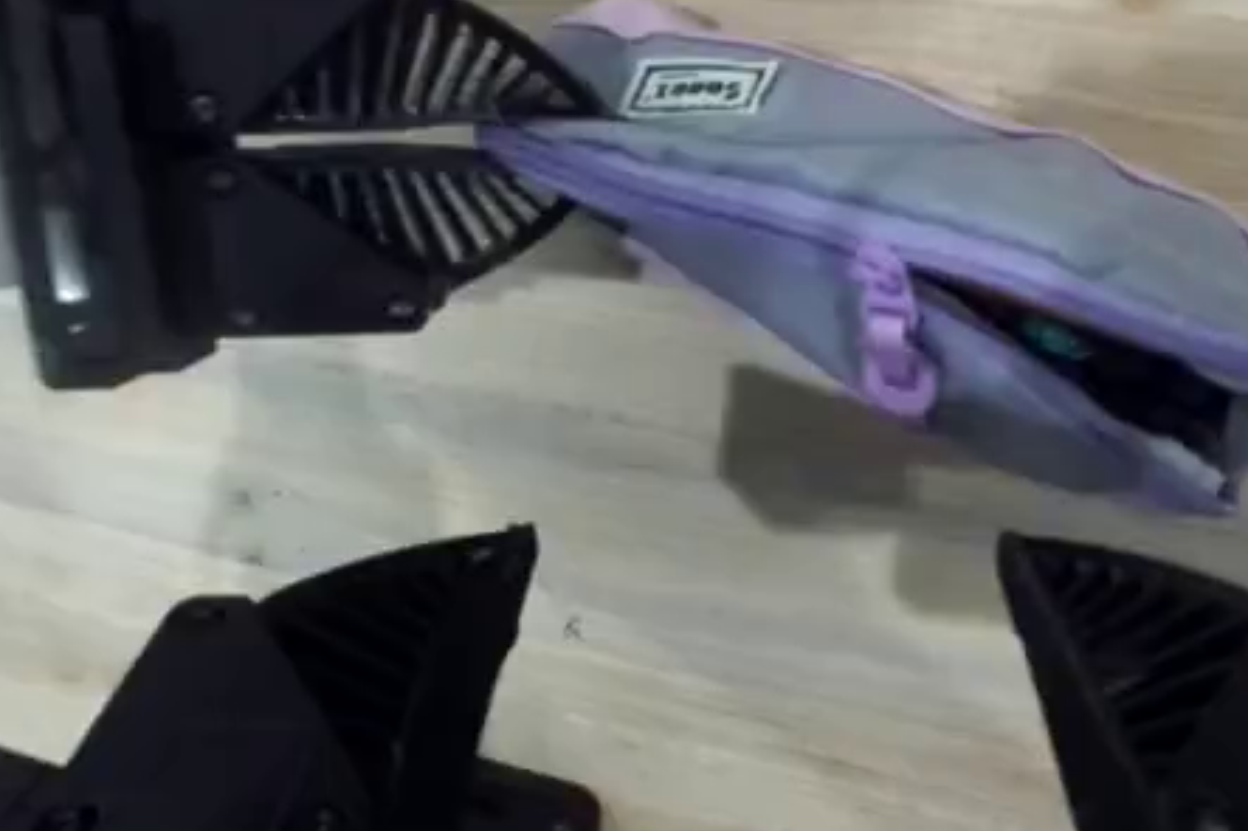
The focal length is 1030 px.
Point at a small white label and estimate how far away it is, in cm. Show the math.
Position in the image: (677, 85)
Opposite edges: (629, 88), (767, 88)
Apparent size = 767 - 629 = 138 px
Physical size ≈ 3.6 cm
Depth = focal length · physical size / apparent size = 1030 · 3.6 / 138 = 26.9 cm
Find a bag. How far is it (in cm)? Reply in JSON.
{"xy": [1029, 294], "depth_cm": 20.9}
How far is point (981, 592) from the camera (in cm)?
33.2
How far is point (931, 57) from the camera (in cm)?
29.8
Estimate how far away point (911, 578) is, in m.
0.339
